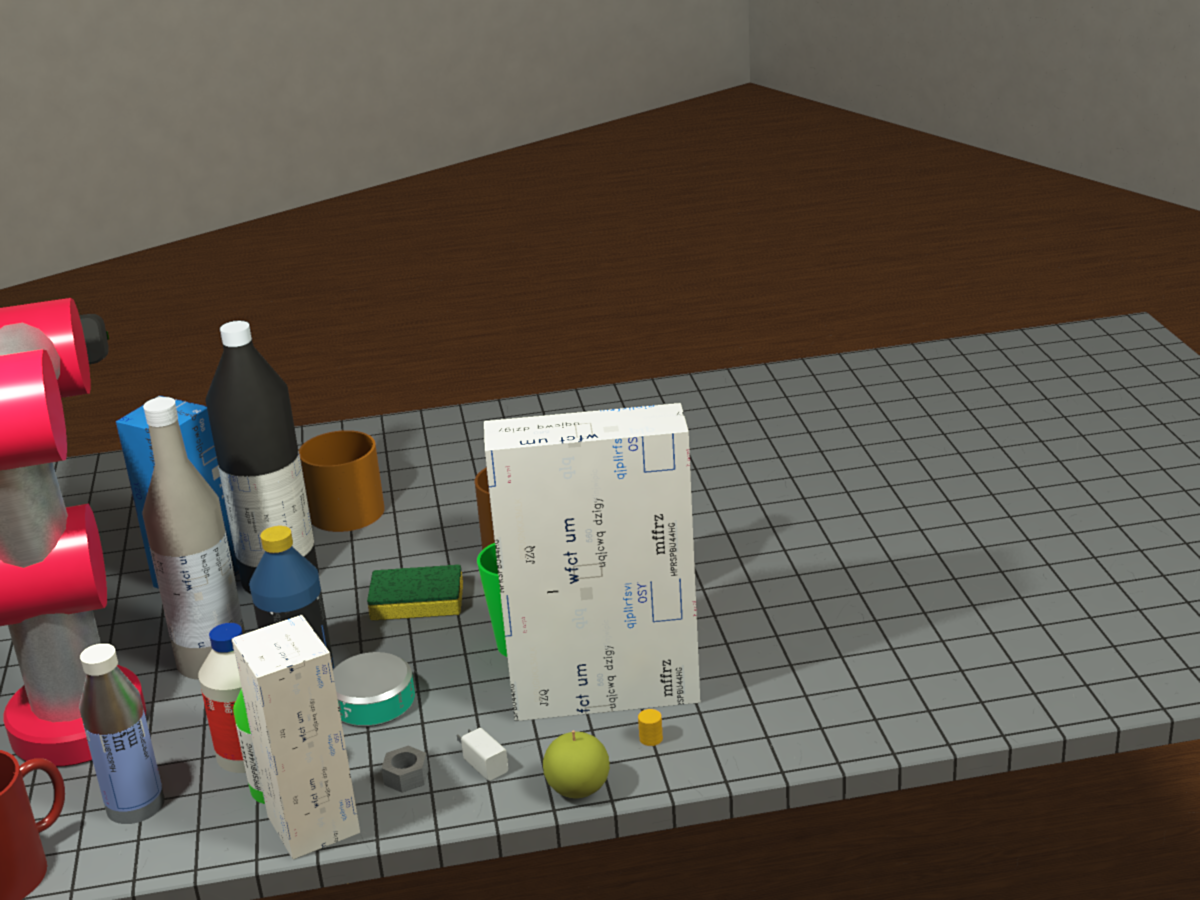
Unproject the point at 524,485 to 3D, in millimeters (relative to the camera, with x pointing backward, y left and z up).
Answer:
(-1498, 68, -32)

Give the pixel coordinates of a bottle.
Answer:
(119,739)

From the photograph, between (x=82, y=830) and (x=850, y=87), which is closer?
(x=82, y=830)

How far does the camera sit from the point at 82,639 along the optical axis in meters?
1.586

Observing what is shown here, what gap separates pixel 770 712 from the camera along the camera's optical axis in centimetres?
160.7

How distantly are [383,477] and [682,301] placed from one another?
87.53 inches

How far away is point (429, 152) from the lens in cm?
525.1

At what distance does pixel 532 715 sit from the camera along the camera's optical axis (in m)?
1.618

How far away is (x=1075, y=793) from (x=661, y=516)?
4.051 ft

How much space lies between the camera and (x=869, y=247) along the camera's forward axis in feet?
14.616

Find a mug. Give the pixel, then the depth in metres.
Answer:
[22,828], 1.426 metres

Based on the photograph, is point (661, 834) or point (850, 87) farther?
point (850, 87)

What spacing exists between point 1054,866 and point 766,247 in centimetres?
245.5

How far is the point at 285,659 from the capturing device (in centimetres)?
139.0

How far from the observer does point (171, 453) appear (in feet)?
5.309

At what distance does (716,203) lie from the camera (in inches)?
190.42

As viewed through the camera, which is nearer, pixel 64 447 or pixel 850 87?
pixel 64 447

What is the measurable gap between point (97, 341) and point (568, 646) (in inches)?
26.78

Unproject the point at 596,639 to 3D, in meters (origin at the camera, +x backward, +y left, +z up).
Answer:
(-1.582, 0.003, -0.181)
